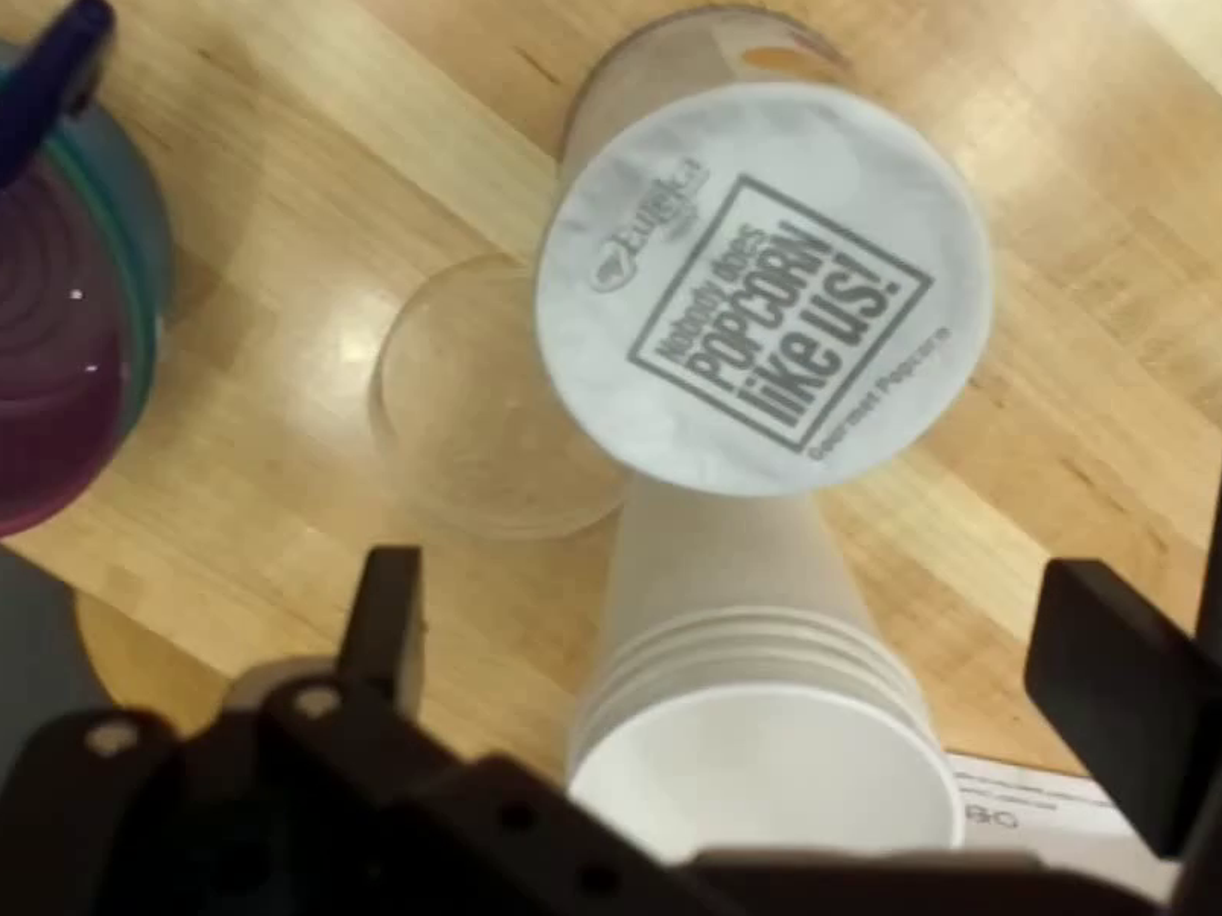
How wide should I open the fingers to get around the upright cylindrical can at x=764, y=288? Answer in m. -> around 0.075m
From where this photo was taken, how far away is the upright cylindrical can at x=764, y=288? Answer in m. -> around 0.189m
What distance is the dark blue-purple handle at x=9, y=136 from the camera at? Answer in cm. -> around 19.5cm
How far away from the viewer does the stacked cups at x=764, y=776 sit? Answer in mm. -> around 217mm
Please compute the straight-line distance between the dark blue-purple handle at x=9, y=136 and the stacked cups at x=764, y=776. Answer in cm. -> around 18.2cm
